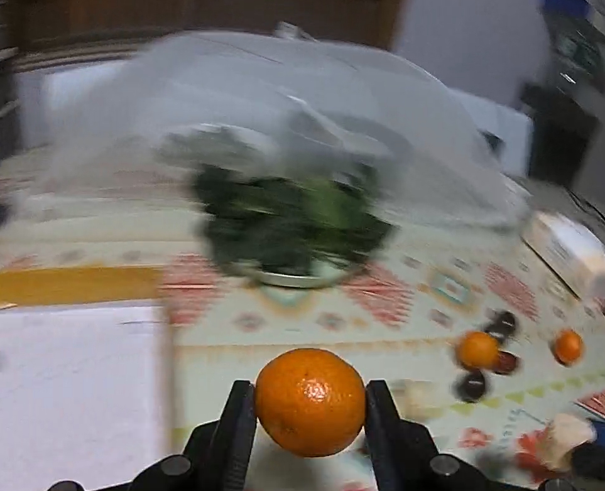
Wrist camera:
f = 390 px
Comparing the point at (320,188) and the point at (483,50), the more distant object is the point at (483,50).
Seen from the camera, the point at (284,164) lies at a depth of 0.52 m.
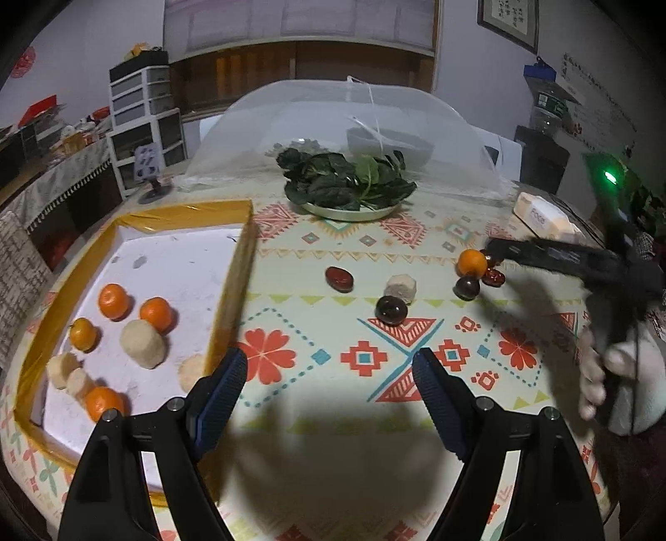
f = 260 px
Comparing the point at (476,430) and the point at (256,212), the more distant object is the point at (256,212).
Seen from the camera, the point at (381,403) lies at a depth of 0.17 m.
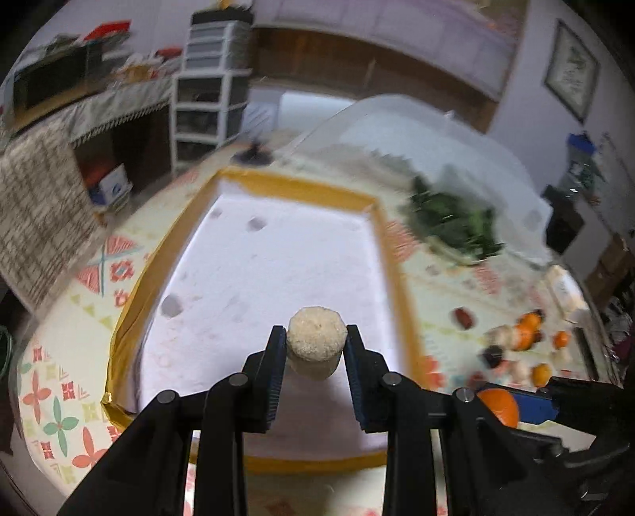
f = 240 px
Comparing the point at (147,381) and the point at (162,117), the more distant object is the point at (162,117).
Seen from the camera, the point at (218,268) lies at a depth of 0.24 m.
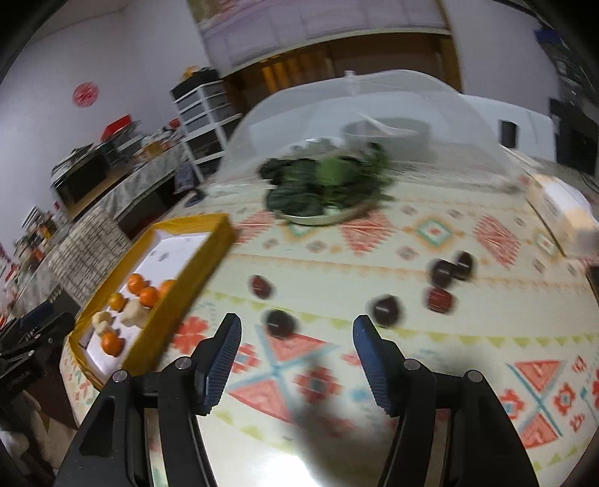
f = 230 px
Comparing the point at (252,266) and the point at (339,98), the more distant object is the point at (339,98).
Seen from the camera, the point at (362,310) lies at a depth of 0.21 m.
